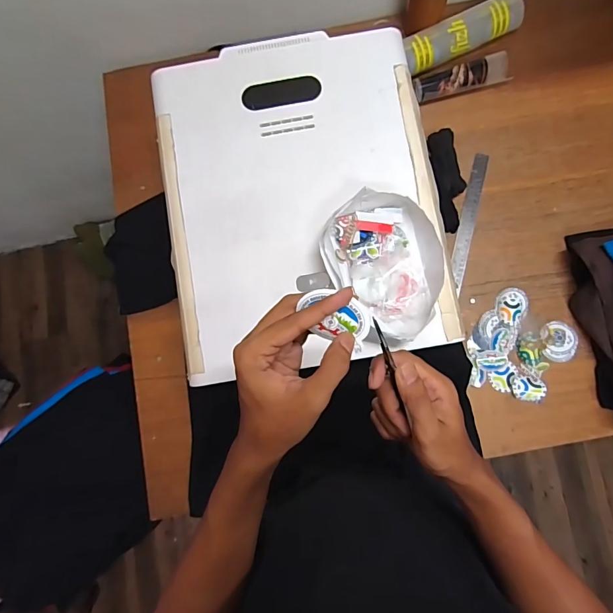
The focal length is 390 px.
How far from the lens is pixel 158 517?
0.682m

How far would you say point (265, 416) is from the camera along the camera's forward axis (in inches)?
11.66

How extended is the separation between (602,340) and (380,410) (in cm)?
53.1

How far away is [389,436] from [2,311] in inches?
70.00

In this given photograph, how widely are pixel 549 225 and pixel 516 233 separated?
67 mm

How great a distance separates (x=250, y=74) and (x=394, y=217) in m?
0.317

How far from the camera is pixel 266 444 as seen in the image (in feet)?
0.999

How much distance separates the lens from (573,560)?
1.335 m

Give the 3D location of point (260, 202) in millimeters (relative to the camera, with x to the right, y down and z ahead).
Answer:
(-67, -154, 593)

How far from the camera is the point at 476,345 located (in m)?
0.703

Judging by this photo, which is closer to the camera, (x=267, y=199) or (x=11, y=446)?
(x=267, y=199)

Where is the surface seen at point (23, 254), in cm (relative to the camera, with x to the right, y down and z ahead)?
(-115.2, -20.7, 166.4)

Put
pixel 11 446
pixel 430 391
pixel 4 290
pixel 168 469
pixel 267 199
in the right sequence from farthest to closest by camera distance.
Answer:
pixel 4 290, pixel 11 446, pixel 168 469, pixel 267 199, pixel 430 391

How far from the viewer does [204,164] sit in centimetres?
61.1

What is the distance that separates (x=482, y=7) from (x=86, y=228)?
4.693 feet

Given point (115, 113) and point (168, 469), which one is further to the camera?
point (115, 113)

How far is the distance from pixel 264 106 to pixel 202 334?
363mm

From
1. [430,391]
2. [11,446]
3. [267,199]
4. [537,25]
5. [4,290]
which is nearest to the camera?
[430,391]

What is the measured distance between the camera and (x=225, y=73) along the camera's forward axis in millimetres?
625

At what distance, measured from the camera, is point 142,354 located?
0.733 meters

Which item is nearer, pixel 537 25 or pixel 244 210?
pixel 244 210

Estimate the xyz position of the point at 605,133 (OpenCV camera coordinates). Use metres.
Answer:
(0.588, -0.338, 0.759)

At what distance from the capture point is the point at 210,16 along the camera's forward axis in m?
1.360
